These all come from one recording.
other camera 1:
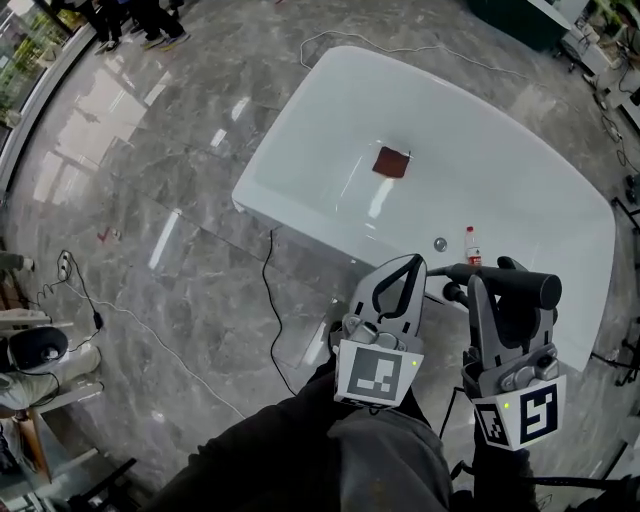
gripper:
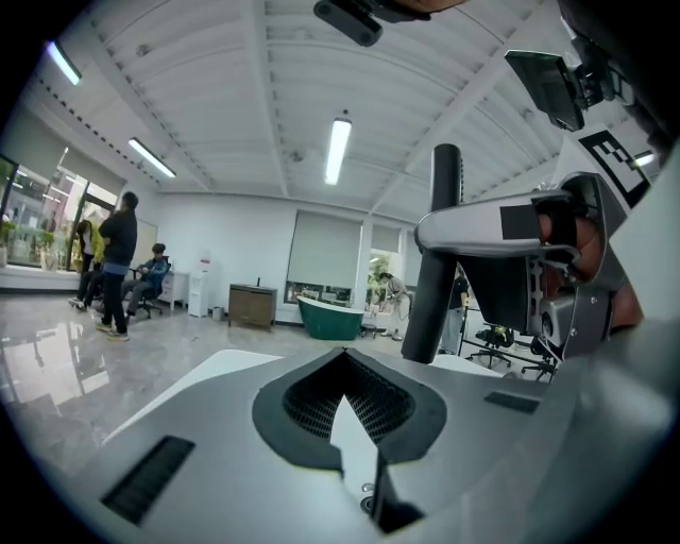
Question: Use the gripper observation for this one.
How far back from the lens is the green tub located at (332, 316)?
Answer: In camera coordinates, the green tub located at (332, 316) has a depth of 257 cm.

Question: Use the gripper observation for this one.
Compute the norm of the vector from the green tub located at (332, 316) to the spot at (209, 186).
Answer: As the crow flies, the green tub located at (332, 316) to the spot at (209, 186) is 371 cm.

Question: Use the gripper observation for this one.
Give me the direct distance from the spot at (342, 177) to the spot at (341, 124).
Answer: Going straight from the spot at (342, 177) to the spot at (341, 124) covers 138 cm.

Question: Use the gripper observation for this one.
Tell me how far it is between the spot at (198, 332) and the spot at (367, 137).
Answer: Between the spot at (198, 332) and the spot at (367, 137), the distance is 356 cm.

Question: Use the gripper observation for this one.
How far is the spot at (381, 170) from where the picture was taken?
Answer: In camera coordinates, the spot at (381, 170) has a depth of 230 cm.

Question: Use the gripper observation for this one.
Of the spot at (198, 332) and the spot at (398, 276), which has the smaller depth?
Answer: Looking at the spot at (198, 332) and the spot at (398, 276), what sits nearer the lens is the spot at (198, 332).

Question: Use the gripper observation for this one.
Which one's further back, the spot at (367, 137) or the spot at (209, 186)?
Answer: For the spot at (367, 137) versus the spot at (209, 186), the deeper object is the spot at (209, 186).

